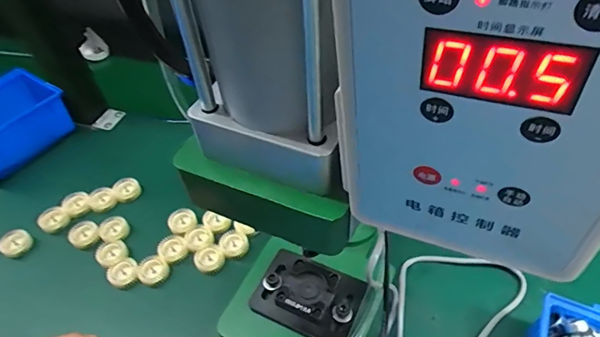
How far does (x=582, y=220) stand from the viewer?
140mm

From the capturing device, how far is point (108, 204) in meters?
0.525

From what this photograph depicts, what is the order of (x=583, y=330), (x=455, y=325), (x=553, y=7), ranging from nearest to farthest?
(x=553, y=7) < (x=583, y=330) < (x=455, y=325)

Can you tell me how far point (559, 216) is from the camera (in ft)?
0.470

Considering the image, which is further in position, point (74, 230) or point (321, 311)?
point (74, 230)

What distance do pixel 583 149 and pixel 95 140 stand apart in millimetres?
588

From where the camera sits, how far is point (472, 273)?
45.3 centimetres

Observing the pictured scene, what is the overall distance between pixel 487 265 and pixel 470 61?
39.4 centimetres

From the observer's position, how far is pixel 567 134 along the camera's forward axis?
118mm

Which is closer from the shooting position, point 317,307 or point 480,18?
point 480,18

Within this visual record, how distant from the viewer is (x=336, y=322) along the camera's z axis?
38.2cm

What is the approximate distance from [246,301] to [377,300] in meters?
0.118

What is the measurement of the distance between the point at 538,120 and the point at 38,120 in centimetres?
60.8

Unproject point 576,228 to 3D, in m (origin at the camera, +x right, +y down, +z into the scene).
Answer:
(0.092, 0.020, 0.144)

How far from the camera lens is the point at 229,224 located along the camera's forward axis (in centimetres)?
49.9

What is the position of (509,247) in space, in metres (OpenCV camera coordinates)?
(0.080, 0.030, 0.165)

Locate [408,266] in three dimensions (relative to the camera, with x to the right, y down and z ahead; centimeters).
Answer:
(11.4, 10.3, 45.6)

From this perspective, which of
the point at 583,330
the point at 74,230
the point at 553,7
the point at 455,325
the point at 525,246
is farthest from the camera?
the point at 74,230

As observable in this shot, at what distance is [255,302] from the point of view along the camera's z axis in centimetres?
38.9

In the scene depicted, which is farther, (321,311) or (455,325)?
(455,325)

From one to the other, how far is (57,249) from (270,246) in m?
0.254

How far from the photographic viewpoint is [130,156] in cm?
59.1

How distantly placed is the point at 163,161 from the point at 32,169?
0.538ft
